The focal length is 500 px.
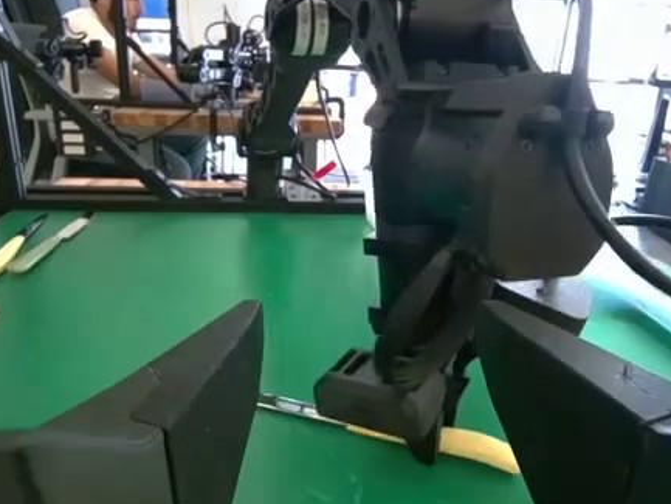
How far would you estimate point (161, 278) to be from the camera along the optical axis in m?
0.534

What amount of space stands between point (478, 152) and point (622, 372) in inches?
5.27

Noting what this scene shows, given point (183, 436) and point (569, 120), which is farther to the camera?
point (569, 120)

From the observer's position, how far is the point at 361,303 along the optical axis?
50.5cm

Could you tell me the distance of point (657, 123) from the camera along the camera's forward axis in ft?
12.063

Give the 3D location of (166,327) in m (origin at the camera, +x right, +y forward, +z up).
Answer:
(-0.147, 0.442, -0.066)

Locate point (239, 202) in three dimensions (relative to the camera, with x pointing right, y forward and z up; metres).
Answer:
(-0.144, 0.760, 0.075)

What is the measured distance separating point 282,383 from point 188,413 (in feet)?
1.061

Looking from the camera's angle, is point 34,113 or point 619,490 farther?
point 34,113

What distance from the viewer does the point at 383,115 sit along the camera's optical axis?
9.22 inches

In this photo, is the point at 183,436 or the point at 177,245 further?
the point at 177,245

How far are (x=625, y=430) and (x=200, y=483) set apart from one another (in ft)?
0.183

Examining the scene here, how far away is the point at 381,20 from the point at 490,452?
25.6cm

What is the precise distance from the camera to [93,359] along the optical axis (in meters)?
0.392

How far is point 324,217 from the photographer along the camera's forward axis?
2.502ft

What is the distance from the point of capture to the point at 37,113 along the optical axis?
2.236 ft

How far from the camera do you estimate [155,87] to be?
188.1cm
